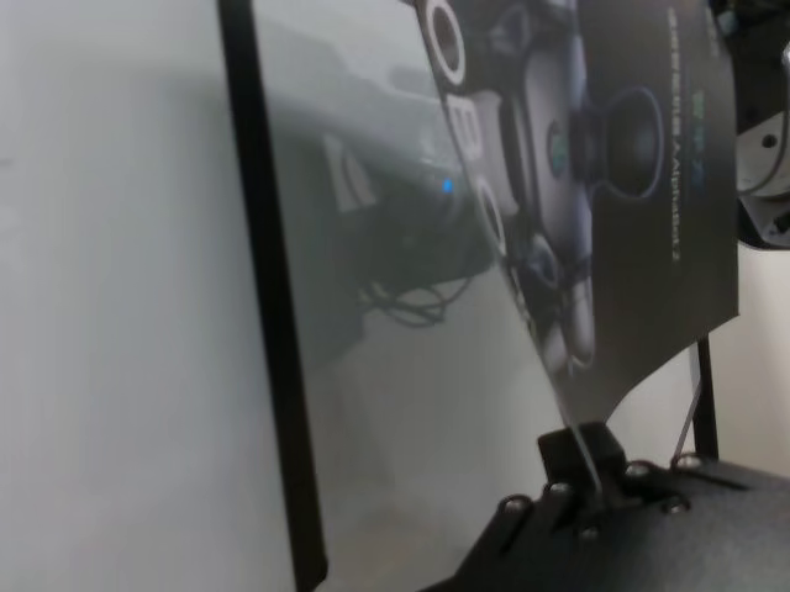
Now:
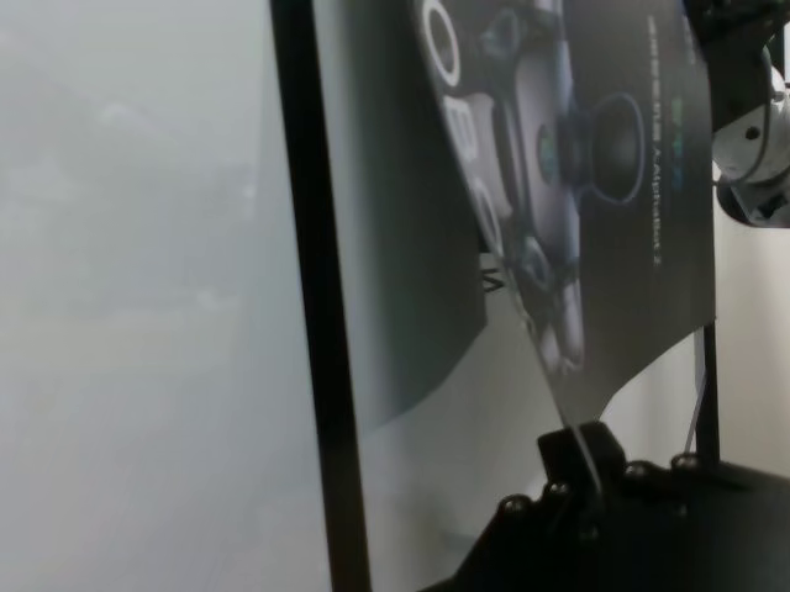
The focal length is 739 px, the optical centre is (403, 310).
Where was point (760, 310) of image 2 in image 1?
[755, 321]
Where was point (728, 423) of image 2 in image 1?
[729, 433]
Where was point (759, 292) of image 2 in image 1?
[753, 304]
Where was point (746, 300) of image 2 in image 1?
[740, 311]
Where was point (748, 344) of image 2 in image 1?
[744, 355]
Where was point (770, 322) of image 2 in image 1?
[765, 332]
